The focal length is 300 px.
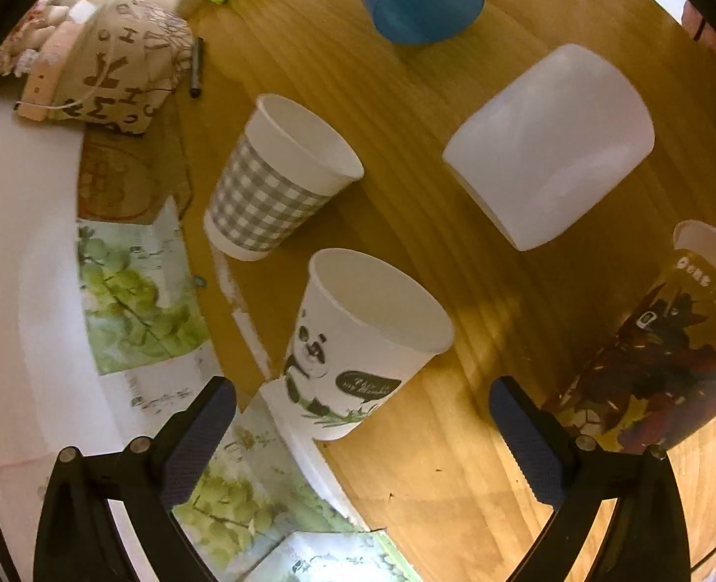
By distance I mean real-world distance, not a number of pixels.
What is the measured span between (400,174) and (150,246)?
275mm

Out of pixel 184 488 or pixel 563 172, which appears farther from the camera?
pixel 563 172

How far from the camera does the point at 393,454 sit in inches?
7.17

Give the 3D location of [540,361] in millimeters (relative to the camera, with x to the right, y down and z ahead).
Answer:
(99, 38, 141)

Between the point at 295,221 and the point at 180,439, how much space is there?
4.92 inches

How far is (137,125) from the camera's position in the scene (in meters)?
0.285

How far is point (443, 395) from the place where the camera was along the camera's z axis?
6.52 inches

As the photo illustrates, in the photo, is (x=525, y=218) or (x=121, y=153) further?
(x=121, y=153)

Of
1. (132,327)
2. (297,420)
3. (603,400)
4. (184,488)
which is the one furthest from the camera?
(132,327)

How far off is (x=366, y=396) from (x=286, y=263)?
11.6cm

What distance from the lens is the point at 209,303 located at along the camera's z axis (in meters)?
0.248

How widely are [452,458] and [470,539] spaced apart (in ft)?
0.280

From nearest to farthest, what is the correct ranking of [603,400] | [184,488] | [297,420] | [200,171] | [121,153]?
1. [184,488]
2. [603,400]
3. [297,420]
4. [200,171]
5. [121,153]

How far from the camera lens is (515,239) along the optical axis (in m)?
0.107

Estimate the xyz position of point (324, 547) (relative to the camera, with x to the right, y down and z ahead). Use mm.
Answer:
(-33, 253, 218)

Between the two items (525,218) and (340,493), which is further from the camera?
(340,493)

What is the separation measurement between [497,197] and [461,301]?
0.070m

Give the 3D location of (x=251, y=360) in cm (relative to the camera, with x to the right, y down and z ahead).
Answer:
(-8.6, 5.6, 22.9)

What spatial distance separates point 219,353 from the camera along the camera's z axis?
24.7cm

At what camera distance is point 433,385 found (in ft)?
0.550

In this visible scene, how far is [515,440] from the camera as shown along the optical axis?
0.084 meters

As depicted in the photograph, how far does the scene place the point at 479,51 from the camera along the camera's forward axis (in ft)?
0.444

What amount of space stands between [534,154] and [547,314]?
86 millimetres
